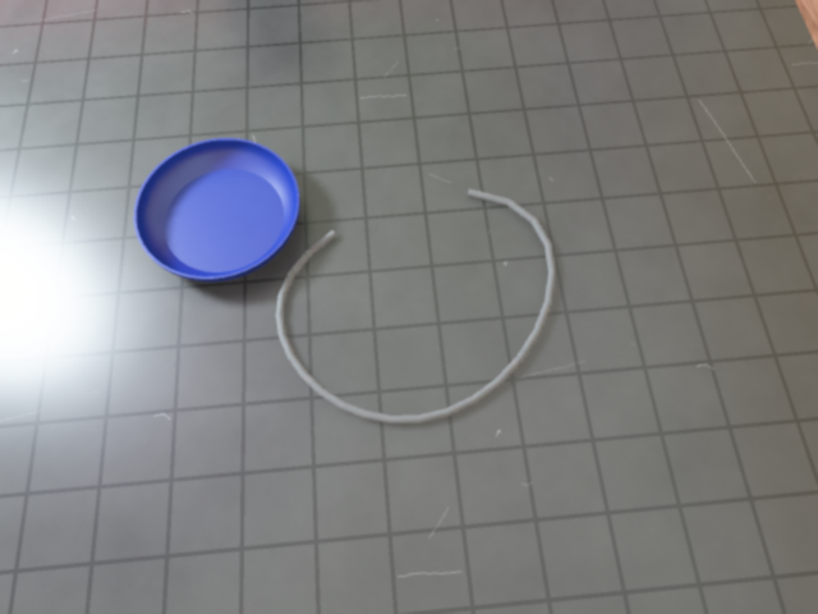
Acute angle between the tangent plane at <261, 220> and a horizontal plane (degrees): 0
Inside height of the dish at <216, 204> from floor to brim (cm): 1.6
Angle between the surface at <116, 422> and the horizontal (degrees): 0
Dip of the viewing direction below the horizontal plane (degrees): 67
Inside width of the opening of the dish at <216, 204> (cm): 9.9
